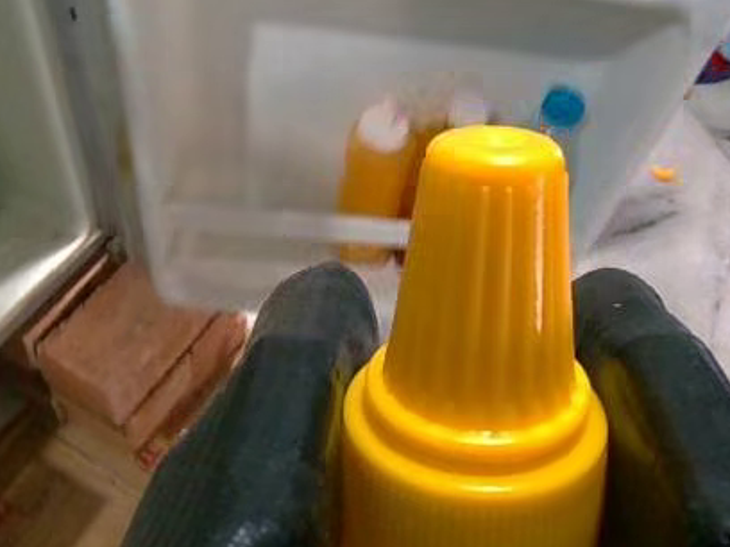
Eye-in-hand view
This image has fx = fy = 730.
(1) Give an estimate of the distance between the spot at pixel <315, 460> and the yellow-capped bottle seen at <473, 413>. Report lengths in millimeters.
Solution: approx. 15 millimeters
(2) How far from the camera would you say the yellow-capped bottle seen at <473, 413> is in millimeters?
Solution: approx. 66 millimeters
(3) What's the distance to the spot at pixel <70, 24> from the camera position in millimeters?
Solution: approx. 485 millimeters
